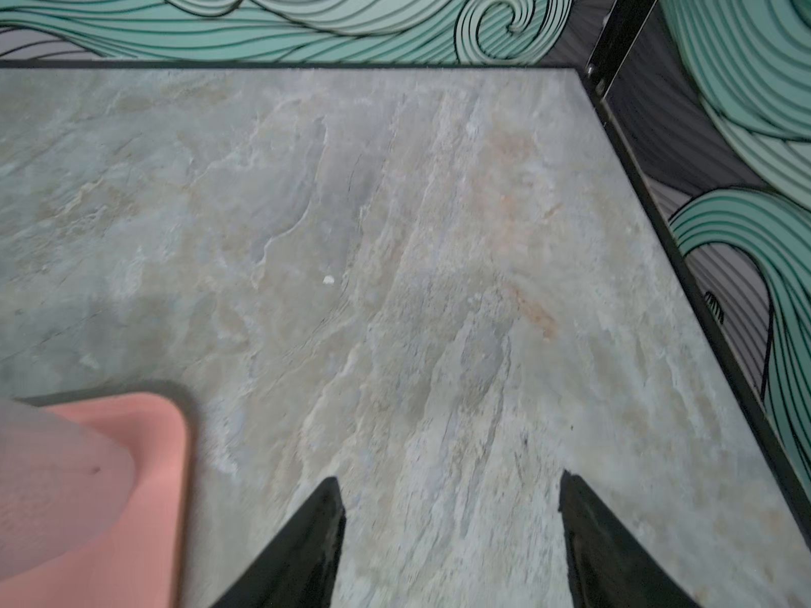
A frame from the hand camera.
Which way, and how far, should the hand shift sideways to be centered on the frosted tumbler at column 42, row 478? Tell me briefly. 17.6 cm to the left or so.
How far does the TCP still need to travel forward to reach the level of the frosted tumbler at column 42, row 478? Tell me briefly. About 3.7 cm.
